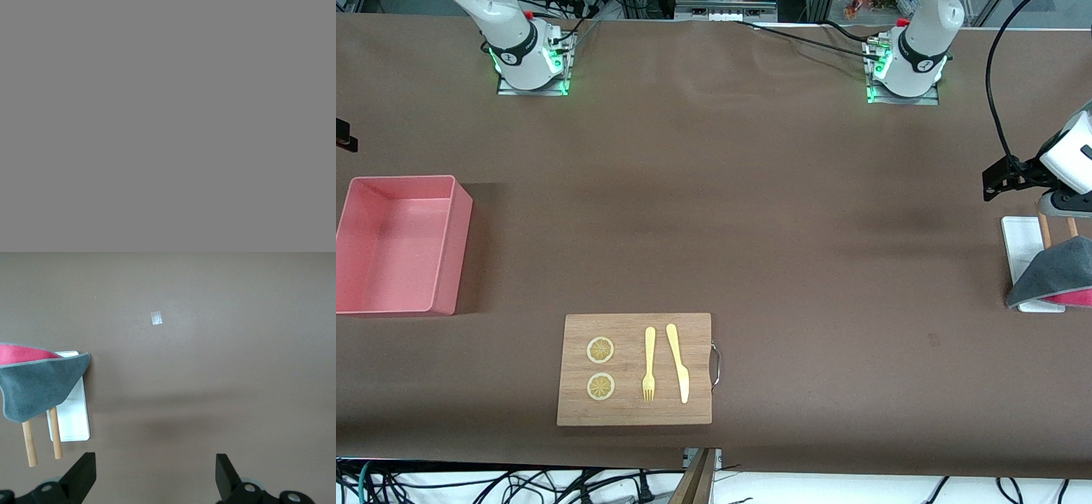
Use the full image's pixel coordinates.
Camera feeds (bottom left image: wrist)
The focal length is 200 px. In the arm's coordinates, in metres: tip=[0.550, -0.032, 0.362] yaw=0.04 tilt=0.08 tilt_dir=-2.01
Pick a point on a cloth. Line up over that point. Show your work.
Cloth: at (37, 390)
Where the gripper would land: (171, 381)
Gap right in the picture ≈ -0.252 m
Gap up in the picture ≈ 0.012 m (as if seen from straight overhead; perspective puts the point's pixel below the landing spot)
Picture right, in the arm's axes = (cos(yaw), sin(yaw)) = (cos(0.04), sin(0.04)) = (0.999, 0.040)
Picture up, in the arm's axes = (-sin(yaw), cos(yaw)) = (-0.040, 0.999)
Move = gap right × picture right + gap up × picture up = -0.252 × (0.999, 0.040) + 0.012 × (-0.040, 0.999) = (-0.252, 0.002) m
New position = tip + move = (0.550, -0.032) + (-0.252, 0.002) = (0.298, -0.030) m
Distance to move = √((-0.252)² + 0.002²) = 0.252 m
Lined up already (within 0.02 m)? 0.252 ≥ 0.02, so no
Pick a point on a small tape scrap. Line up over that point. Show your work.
Small tape scrap: at (156, 318)
Where the gripper would land: (171, 381)
Gap right in the picture ≈ -0.034 m
Gap up in the picture ≈ 0.160 m
Picture right, in the arm's axes = (cos(yaw), sin(yaw)) = (cos(0.04), sin(0.04)) = (0.999, 0.040)
Picture up, in the arm's axes = (-sin(yaw), cos(yaw)) = (-0.040, 0.999)
Move = gap right × picture right + gap up × picture up = -0.034 × (0.999, 0.040) + 0.160 × (-0.040, 0.999) = (-0.040, 0.158) m
New position = tip + move = (0.550, -0.032) + (-0.040, 0.158) = (0.510, 0.126) m
Distance to move = √((-0.040)² + 0.158²) = 0.163 m
Lined up already (within 0.02 m)? 0.163 ≥ 0.02, so no
